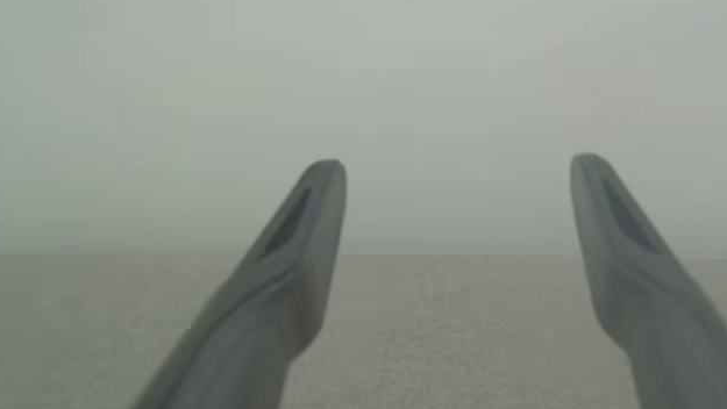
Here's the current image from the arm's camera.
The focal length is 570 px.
**Is the spot at (676,303) less than 5 centimeters away from where the picture was taken? Reply YES or NO.**
NO

**what depth is the spot at (597,191) at
Measure in centimetres.**
9.0 centimeters

**Estimate depth: the spot at (435,196). Measure in centimetres.**
60.7 centimeters

**The spot at (433,313) closer than 21 centimeters to the lens? Reply YES or NO.**
NO

**The spot at (50,328) is how far from the camera, in centimetres?**
38.8 centimeters

**Judging from the image, how far is the spot at (617,6) from the spot at (261,122), in centimetres?**
36.1 centimeters

**How much distance lies between the spot at (597,191) and the spot at (435,196), point to point, in centimetres?**
51.8 centimeters

**Please report the distance between the lens and the spot at (261,122). Measure in centimetres.**
57.3 centimeters

